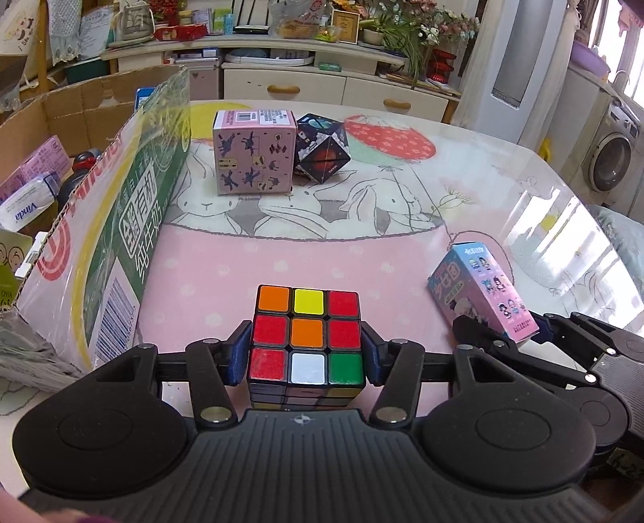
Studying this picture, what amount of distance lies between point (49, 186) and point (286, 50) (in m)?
1.332

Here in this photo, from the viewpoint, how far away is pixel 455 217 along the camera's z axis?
1.004 feet

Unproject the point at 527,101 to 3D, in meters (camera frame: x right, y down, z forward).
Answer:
(1.048, -0.788, 1.092)

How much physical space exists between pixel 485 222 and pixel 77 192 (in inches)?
14.49

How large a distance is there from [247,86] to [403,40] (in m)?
0.775

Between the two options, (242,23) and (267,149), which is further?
(242,23)

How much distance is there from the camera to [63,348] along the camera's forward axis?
0.079 m

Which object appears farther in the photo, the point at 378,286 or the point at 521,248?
the point at 521,248

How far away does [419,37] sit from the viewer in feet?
3.700

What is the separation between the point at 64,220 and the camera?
0.081 m

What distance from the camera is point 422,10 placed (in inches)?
42.77

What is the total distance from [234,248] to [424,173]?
254mm

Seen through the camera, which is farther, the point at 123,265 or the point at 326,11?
the point at 326,11

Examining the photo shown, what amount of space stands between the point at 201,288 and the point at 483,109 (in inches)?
60.64

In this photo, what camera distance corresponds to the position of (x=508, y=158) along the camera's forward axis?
50.5cm

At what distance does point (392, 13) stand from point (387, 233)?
150.9cm

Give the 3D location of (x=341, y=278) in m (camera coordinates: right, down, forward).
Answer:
(0.021, 0.010, 0.218)

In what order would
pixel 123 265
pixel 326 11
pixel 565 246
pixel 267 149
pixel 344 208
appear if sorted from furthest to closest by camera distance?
pixel 326 11 → pixel 565 246 → pixel 344 208 → pixel 267 149 → pixel 123 265

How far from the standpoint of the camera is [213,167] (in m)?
0.279

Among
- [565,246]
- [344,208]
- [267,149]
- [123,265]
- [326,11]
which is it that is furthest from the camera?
[326,11]

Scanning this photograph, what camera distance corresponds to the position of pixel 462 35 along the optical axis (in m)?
1.097

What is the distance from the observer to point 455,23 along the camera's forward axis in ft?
3.551

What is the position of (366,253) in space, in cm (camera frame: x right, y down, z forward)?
(4.2, -0.8, 23.9)
